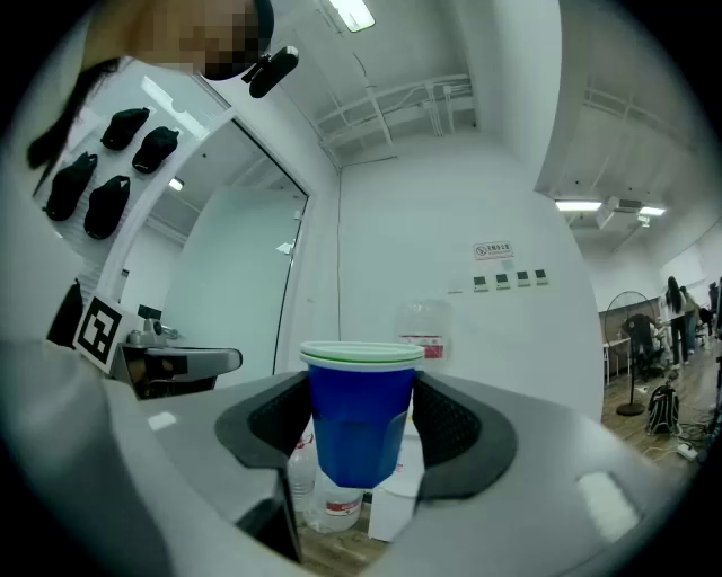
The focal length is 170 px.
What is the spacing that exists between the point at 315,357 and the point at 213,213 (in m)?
1.598

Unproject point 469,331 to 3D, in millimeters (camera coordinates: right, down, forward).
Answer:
(604, 249, 837)

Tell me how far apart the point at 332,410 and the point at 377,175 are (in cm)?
190.3

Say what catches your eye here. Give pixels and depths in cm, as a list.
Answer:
- blue cup (361, 411): 7.9 cm

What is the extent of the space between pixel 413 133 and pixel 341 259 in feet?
6.006

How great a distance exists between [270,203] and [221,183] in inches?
20.86

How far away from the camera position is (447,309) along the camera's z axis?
737 millimetres

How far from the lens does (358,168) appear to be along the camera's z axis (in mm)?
1707

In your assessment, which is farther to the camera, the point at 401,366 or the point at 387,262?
the point at 387,262

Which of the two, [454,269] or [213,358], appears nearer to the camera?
[213,358]

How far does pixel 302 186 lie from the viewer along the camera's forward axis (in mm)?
1324

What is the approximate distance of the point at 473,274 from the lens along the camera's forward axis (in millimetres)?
921

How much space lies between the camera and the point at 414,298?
1026 millimetres

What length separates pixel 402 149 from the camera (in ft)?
5.098

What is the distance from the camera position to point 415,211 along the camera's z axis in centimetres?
122.2

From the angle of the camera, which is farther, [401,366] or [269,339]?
[269,339]

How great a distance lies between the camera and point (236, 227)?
1075mm

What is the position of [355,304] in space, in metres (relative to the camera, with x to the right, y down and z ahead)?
(-0.037, 0.123, 1.172)
